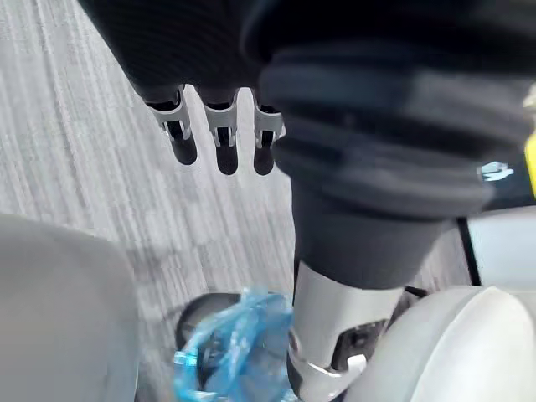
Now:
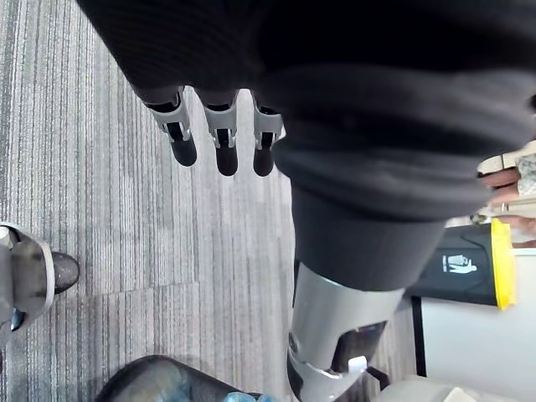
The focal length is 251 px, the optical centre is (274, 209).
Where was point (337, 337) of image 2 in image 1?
on the gripper
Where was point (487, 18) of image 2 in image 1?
on the gripper
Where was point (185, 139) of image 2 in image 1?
on the gripper
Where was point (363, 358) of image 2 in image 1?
on the gripper
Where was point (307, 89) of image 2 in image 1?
on the gripper
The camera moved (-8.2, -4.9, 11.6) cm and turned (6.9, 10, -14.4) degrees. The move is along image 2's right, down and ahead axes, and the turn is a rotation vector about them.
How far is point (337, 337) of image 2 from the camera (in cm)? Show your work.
Same point in image 1: it moves with the camera, so can't triangulate
Depth ≈ 7.9 cm
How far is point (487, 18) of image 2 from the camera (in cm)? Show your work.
Same point in image 1: it moves with the camera, so can't triangulate
Depth ≈ 3.5 cm
